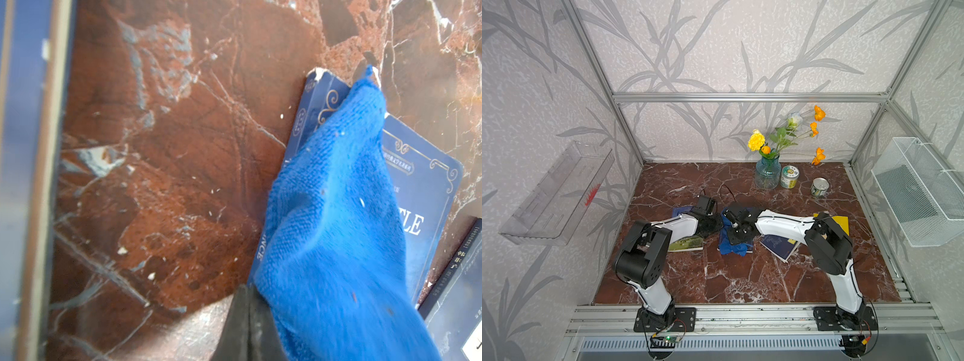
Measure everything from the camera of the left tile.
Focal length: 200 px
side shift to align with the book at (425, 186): right by 130 millimeters
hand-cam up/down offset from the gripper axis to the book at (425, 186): up by 15 millimeters
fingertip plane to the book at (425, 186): 69 millimeters
